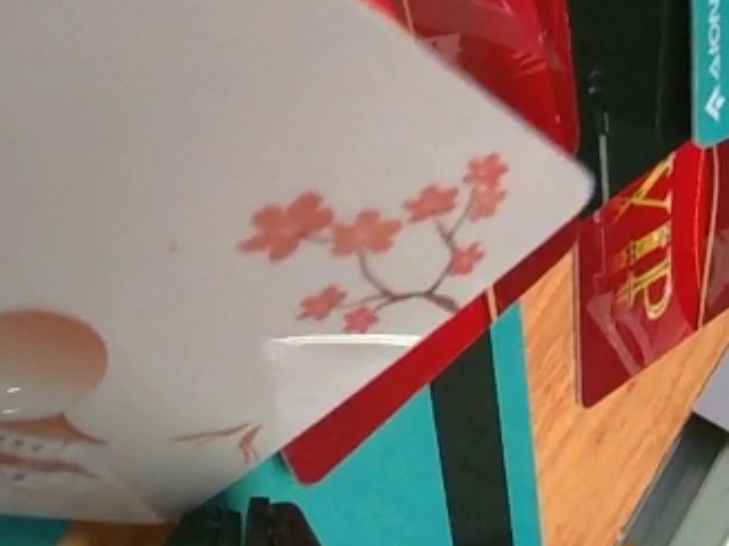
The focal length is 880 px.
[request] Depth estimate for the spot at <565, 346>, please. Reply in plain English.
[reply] 13.5 centimeters.
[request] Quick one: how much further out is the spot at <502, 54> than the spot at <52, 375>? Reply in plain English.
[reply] By about 4.1 centimeters.
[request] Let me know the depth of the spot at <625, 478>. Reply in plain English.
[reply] 16.0 centimeters, roughly.
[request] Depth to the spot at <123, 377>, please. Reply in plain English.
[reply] The spot at <123, 377> sits about 6.9 centimeters away.
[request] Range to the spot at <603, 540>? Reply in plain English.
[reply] Around 16.0 centimeters.
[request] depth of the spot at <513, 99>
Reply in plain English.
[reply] Approximately 10.9 centimeters.
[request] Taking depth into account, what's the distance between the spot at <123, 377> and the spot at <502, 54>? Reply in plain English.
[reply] That's roughly 6.2 centimeters.
